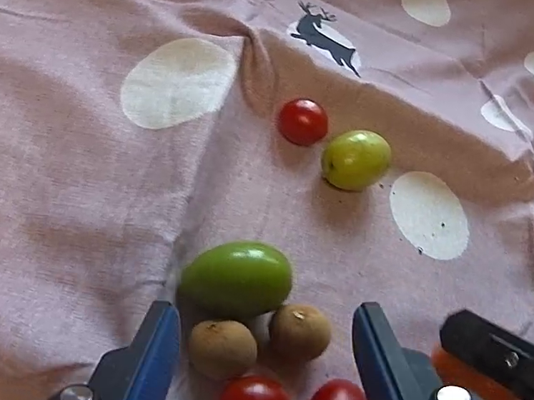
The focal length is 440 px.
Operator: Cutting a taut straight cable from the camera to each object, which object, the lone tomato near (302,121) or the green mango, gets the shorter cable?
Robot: the green mango
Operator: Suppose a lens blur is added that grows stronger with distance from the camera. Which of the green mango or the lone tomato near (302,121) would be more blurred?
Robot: the lone tomato
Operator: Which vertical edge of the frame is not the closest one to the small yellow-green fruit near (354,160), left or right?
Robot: left
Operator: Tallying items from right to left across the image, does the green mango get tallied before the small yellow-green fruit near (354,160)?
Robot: no
